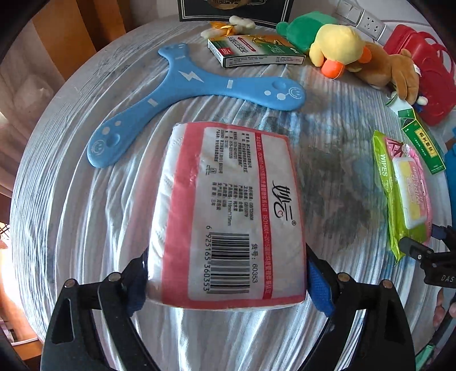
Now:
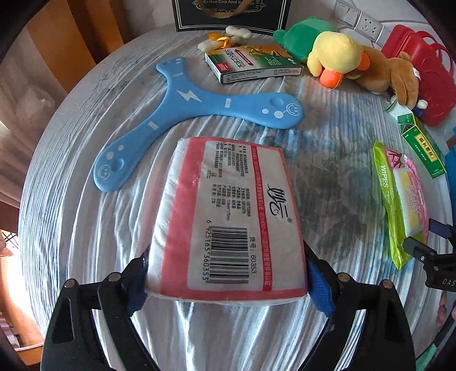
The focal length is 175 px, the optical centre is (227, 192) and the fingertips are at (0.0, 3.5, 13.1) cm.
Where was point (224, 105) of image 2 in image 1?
[226, 85]
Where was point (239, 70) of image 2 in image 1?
[242, 55]
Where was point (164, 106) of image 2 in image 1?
[165, 85]
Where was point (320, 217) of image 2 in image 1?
[324, 199]
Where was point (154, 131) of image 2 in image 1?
[154, 108]
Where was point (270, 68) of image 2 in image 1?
[273, 55]
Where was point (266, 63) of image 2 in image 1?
[269, 50]
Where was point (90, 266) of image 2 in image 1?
[78, 247]
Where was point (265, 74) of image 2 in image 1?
[268, 60]
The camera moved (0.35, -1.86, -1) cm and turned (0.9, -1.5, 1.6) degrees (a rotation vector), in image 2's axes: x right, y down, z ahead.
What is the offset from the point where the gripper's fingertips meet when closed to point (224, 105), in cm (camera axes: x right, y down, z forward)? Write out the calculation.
Match in image 1: (226, 85)
Lens distortion: too large to triangulate
Estimated depth ≈ 19.0 cm
Right of the camera ≈ -0.3 cm
Down from the camera ≈ -10.4 cm
From the fingertips = (right, down, depth) - fingertips = (-0.3, -10.4, 19.0) - (0.0, 3.5, 13.1) = (-0.3, -13.9, 5.9) cm
Would closing now pinch that exact spot? no
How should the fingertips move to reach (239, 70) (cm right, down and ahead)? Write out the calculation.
Match in image 1: (242, 55)
Lens distortion: too large to triangulate
Estimated depth ≈ 19.9 cm
Right of the camera ≈ 1.7 cm
Down from the camera ≈ -16.8 cm
From the fingertips = (right, down, depth) - fingertips = (1.7, -16.8, 19.9) - (0.0, 3.5, 13.1) = (1.7, -20.3, 6.8) cm
Would closing now pinch that exact spot? no
